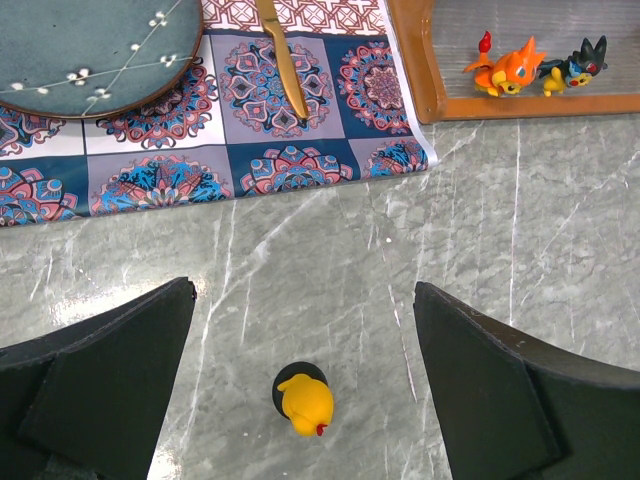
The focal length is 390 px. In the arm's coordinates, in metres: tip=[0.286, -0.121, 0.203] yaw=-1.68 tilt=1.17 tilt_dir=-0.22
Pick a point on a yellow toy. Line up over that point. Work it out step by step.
Yellow toy: pixel (303, 399)
Where the gripper would land: (253, 323)
Offset right in the image: about 0.033 m
Offset up in the image: about -0.055 m
Image right, in the arm's axes = (cos(yaw), sin(yaw)) = (cos(-1.68), sin(-1.68)) = (-0.109, -0.994)
Image up, in the arm's axes = (-sin(yaw), cos(yaw)) = (0.994, -0.109)
Move = offset right * image right + offset up * image up = 0.033 * (-0.109, -0.994) + (-0.055) * (0.994, -0.109) = (-0.058, -0.027) m
New position = tip + move = (0.286, -0.121) + (-0.058, -0.027) = (0.228, -0.148) m
Distance to move = sqrt((-0.058)^2 + (-0.027)^2) = 0.064 m
Lined up to begin with (within 0.02 m)? 0.064 >= 0.02, so no
